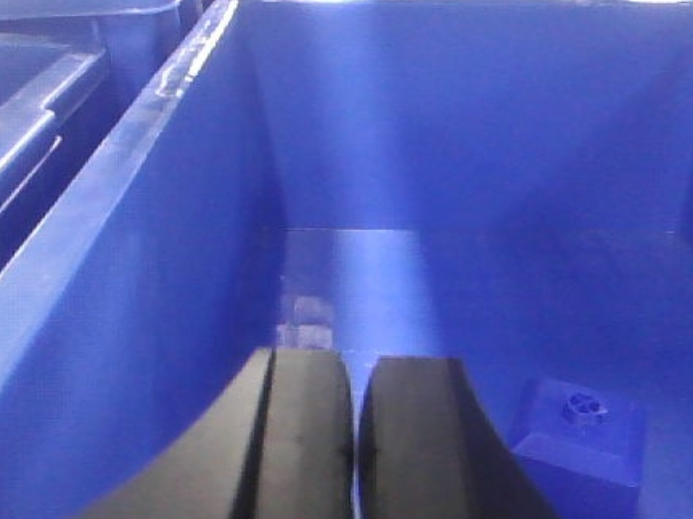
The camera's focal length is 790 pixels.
* **the surface at column 280, row 338–the surface at column 36, row 24 distance (centimeters):** 21.9
* **the surface at column 26, row 323–the surface at column 671, row 331 distance (centimeters):** 39.6
* **the surface at column 581, row 127–the surface at column 494, row 95 distance (centimeters):** 6.5
* **the surface at column 428, row 137 distance from lens (centimeters):** 55.4
